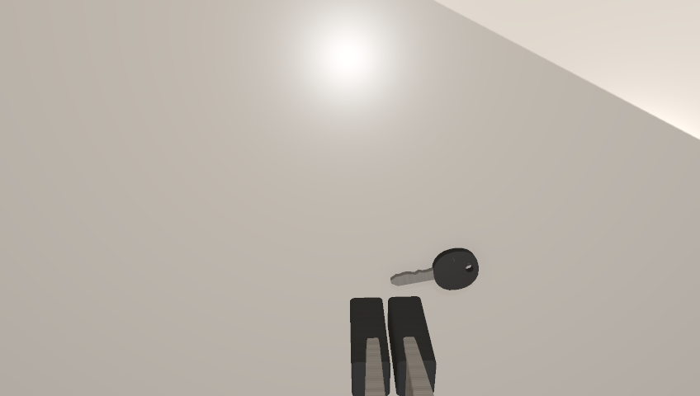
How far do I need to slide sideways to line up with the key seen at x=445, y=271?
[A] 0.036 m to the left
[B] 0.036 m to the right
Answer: [B]
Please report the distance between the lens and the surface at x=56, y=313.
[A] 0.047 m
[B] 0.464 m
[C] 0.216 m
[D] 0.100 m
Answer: [C]
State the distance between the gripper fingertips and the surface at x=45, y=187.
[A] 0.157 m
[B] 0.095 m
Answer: [A]
